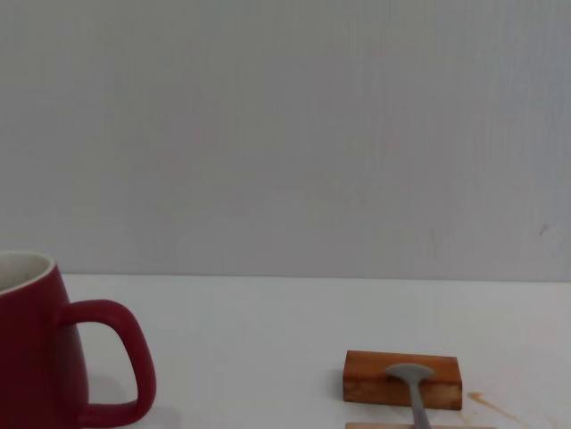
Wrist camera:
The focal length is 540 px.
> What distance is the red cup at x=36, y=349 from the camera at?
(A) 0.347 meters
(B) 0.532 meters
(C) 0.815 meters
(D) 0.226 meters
(D) 0.226 meters
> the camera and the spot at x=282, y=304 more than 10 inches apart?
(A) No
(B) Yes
(B) Yes
